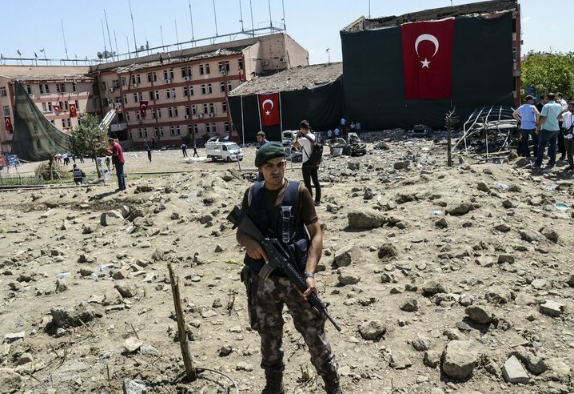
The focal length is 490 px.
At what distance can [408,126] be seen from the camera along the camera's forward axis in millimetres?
29936

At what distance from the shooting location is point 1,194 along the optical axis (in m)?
16.2

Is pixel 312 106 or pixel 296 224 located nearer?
pixel 296 224

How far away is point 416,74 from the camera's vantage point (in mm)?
29438

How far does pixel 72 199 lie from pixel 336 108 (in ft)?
79.8

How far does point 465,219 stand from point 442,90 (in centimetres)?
2407

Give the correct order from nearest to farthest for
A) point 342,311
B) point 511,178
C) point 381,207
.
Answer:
point 342,311, point 381,207, point 511,178

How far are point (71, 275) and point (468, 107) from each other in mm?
26265

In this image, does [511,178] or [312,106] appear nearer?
[511,178]

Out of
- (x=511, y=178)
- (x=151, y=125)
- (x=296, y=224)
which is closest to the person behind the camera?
(x=296, y=224)

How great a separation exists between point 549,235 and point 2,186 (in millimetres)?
19124

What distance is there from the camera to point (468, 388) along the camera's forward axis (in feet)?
11.4

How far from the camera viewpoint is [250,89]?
40273 millimetres

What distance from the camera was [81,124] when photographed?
4190 centimetres

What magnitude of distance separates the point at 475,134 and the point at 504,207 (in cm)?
948

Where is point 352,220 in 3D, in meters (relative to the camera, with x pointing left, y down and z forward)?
(-0.97, 0.35, 7.22)

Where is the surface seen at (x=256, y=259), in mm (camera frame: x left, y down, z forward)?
(203, 414, 3233)

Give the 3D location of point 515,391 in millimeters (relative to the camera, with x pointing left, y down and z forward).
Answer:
(-1573, 1336, 3390)

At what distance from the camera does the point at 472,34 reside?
2780 cm

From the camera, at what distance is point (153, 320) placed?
5.02 m

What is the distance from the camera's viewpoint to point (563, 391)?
3316mm

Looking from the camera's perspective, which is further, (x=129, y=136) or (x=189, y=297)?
(x=129, y=136)

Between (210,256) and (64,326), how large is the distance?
8.27 feet
